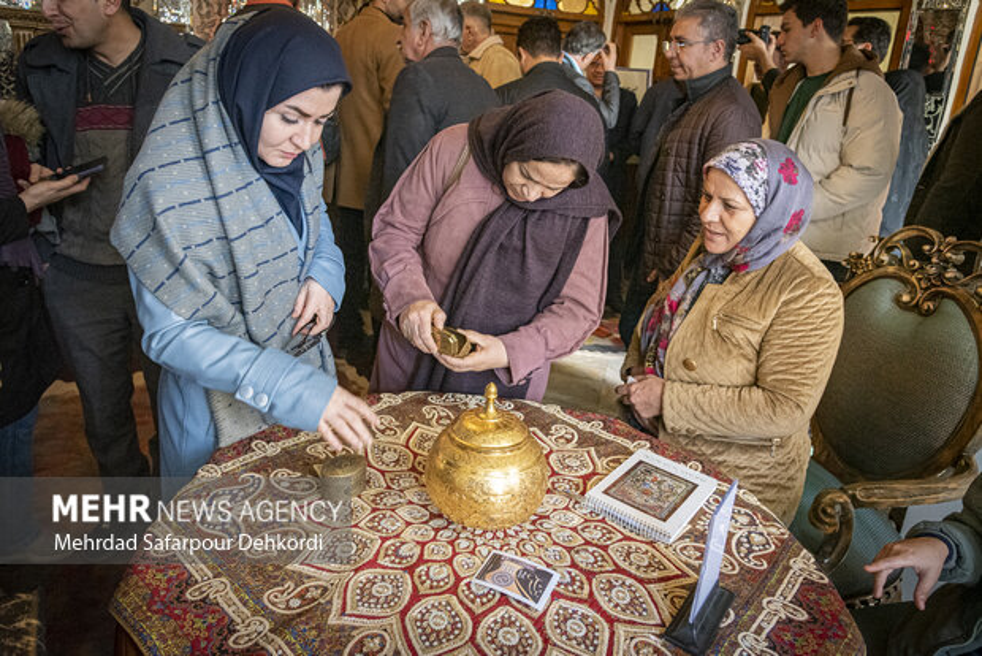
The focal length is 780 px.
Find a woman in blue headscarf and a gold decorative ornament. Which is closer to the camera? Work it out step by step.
Woman in blue headscarf: pixel (239, 243), depth ~ 156.8 cm
Gold decorative ornament: pixel (487, 468), depth ~ 133.1 cm
Compare the depths: 133.1 < 156.8
Closer: gold decorative ornament
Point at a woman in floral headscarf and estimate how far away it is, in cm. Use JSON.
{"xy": [743, 330], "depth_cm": 191.2}
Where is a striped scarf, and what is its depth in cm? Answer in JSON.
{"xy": [217, 227], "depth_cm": 155.2}
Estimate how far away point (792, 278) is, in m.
1.88
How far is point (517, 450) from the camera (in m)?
1.35
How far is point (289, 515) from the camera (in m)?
1.42
